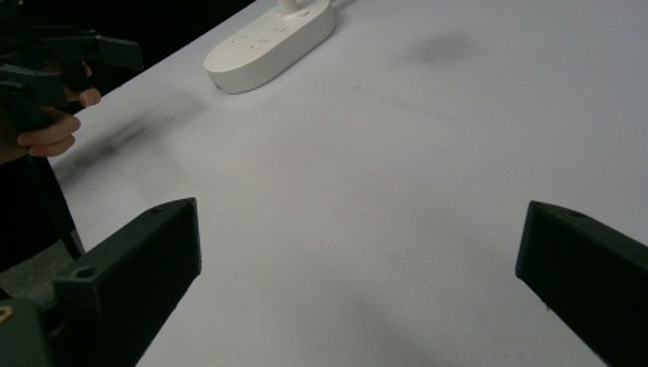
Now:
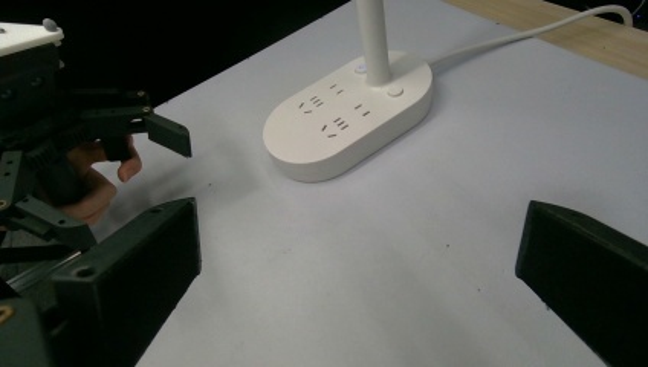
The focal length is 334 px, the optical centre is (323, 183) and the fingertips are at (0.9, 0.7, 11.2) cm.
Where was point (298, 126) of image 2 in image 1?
[230, 51]
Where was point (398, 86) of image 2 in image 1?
[305, 10]
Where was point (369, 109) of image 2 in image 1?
[284, 27]
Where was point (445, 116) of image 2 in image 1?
[349, 28]
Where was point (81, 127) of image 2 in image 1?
[43, 48]
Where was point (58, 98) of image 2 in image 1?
[19, 23]
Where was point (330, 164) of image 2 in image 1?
[260, 66]
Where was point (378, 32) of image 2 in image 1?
out of view
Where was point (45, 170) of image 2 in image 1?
[10, 97]
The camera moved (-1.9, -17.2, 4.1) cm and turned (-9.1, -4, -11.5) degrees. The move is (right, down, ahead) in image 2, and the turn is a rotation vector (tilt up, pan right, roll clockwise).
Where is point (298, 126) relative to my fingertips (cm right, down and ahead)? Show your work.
In image 1: (230, 51)
Lens distortion: small
Without the rotation = (230, 51) rotated by (9.1, 4, 11.5) degrees = (283, -27)
Disparity in y = -27 - 126 = -153 px
Pixels from centre = -27 - 183 = -210 px
Depth = (focal length · move down - pixels from centre · move ahead) / disparity = (334 · (-17.2) - (-210) · 4.1) / (-153) = (-5744.8 - (-861)) / (-153) = -4883.8 / (-153) = 31.9 cm
Right of the camera = (x - centre x) · depth / focal length = (298 - 323) · 31.9 / 334 = -2.4 cm
Down from the camera = (y - centre y) · depth / focal length = (126 - 183) · 31.9 / 334 = -5.4 cm
From the fingertips = (right, down, depth) - fingertips = (-2.4, -5.4, 31.9) - (0.9, 0.7, 11.2) = (-3.3, -6.1, 20.7) cm
Between the fingers? no
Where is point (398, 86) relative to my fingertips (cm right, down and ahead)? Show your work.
In image 1: (305, 10)
Lens distortion: small
Without the rotation = (305, 10) rotated by (9.1, 4, 11.5) degrees = (372, -62)
Disparity in y = -62 - 86 = -148 px
Pixels from centre = -62 - 183 = -245 px
Depth = (focal length · move down - pixels from centre · move ahead) / disparity = (334 · (-17.2) - (-245) · 4.1) / (-148) = (-5744.8 - (-1004.5)) / (-148) = -4740.3 / (-148) = 32.0 cm
Right of the camera = (x - centre x) · depth / focal length = (398 - 323) · 32.0 / 334 = 7.2 cm
Down from the camera = (y - centre y) · depth / focal length = (86 - 183) · 32.0 / 334 = -9.3 cm
From the fingertips = (right, down, depth) - fingertips = (7.2, -9.3, 32.0) - (0.9, 0.7, 11.2) = (6.3, -10.0, 20.8) cm
Between the fingers? no
